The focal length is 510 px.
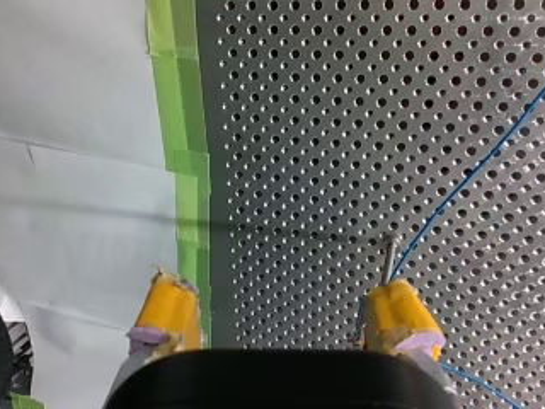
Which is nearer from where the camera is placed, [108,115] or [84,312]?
[108,115]

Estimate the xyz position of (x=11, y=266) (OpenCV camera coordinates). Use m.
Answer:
(-0.359, 0.086, 0.708)

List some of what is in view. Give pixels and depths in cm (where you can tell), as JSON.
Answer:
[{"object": "blue cable", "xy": [501, 145]}, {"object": "slim post", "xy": [389, 256], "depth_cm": 50.2}]

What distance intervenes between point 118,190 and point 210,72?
184 millimetres

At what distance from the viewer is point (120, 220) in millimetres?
606

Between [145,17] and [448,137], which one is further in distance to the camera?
[145,17]

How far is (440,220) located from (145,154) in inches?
12.30

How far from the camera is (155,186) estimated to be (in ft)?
1.867

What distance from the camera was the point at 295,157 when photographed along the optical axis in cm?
50.6

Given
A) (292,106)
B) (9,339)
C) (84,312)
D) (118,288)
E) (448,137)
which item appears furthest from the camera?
(9,339)

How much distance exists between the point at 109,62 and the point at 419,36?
0.303 meters

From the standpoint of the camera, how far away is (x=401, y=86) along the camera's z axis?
0.452 metres

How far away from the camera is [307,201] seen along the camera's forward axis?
520 millimetres

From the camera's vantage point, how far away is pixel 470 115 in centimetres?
44.5

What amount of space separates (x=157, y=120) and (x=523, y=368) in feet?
1.494

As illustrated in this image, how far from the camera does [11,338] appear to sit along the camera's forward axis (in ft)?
2.545

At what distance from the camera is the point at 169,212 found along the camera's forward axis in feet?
1.891

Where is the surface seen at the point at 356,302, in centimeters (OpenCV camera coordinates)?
(9.1, 10.5, 54.8)
